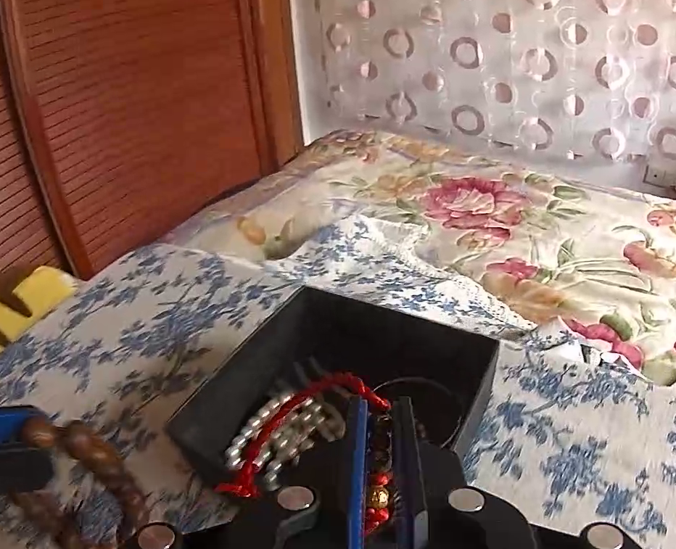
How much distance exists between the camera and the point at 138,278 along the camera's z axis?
426 millimetres

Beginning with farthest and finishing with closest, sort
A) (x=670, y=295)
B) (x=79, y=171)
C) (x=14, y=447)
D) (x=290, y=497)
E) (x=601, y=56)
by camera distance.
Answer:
(x=601, y=56), (x=79, y=171), (x=670, y=295), (x=14, y=447), (x=290, y=497)

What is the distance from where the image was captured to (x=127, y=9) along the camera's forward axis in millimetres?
810

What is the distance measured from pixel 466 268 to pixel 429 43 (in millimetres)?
1429

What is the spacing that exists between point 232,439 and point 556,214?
3.305 feet

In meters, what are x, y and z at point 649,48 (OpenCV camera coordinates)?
(1.224, -0.952, 1.311)

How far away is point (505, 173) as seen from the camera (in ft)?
3.953

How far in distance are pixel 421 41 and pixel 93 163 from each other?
1556 millimetres

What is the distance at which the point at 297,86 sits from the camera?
7.454 feet

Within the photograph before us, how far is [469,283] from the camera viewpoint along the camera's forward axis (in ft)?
2.556

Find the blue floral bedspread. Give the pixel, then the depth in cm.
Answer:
(636,465), 19.8 cm

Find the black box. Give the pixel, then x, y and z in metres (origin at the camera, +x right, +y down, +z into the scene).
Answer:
[458, 353], at (0.066, 0.043, 0.237)

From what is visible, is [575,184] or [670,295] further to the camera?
[575,184]

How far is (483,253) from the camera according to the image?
89.1 cm

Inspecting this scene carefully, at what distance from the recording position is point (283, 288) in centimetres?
37.9

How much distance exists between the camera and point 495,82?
1.763 meters

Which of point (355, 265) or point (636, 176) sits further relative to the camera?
point (636, 176)

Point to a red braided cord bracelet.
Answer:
(256, 452)

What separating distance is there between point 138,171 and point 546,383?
1.008 m

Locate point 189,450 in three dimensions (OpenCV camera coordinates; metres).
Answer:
(-0.073, 0.083, 0.196)
